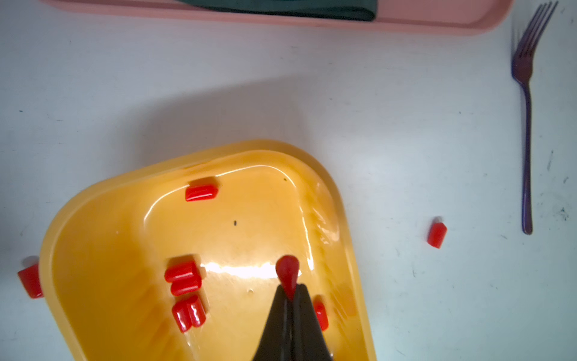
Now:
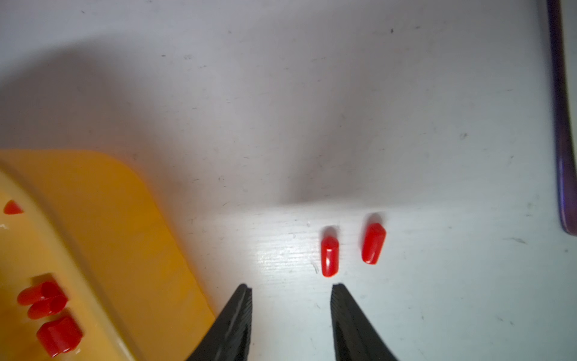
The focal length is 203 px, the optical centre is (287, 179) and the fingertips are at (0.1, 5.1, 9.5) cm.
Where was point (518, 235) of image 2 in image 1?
[503, 234]
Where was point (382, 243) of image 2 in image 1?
[444, 235]
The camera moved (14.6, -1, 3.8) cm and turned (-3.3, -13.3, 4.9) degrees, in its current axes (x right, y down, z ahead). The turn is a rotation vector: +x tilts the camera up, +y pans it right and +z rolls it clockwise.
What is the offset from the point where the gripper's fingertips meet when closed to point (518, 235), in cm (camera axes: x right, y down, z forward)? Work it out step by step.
Same point in image 1: (503, 234)
Lens distortion: small
Without the rotation = (503, 234) rotated by (3.3, 13.3, -4.9) degrees = (640, 212)
Shift in x = 640 - 518 = 122 px
Pixels from centre = 640 - 287 = 353 px
Depth = (focal length * move right - pixels from centre * move ahead) / shift = (203 * 14.6 - 353 * 3.8) / 122 = (2963.8 - 1341.4) / 122 = 1622.4 / 122 = 13.3 cm
Right of the camera: about 15.3 cm
Down from the camera: about 3.5 cm
From the fingertips = (right, down, depth) - fingertips = (15.3, 3.5, 13.3) - (0.1, 5.1, 9.5) = (15.2, -1.6, 3.8) cm
Is that point where the fingertips would close? no
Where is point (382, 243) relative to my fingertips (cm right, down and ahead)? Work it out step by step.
Same point in image 1: (444, 235)
Lens distortion: small
Without the rotation = (444, 235) rotated by (3.3, 13.3, -4.9) degrees = (540, 216)
Shift in x = 540 - 382 = 158 px
Pixels from centre = 540 - 287 = 253 px
Depth = (focal length * move right - pixels from centre * move ahead) / shift = (203 * 14.6 - 253 * 3.8) / 158 = (2963.8 - 961.4) / 158 = 2002.4 / 158 = 12.7 cm
Right of the camera: about 6.0 cm
Down from the camera: about 3.8 cm
From the fingertips = (right, down, depth) - fingertips = (6.0, 3.8, 12.7) - (0.1, 5.1, 9.5) = (5.9, -1.3, 3.2) cm
Is that point where the fingertips would close? no
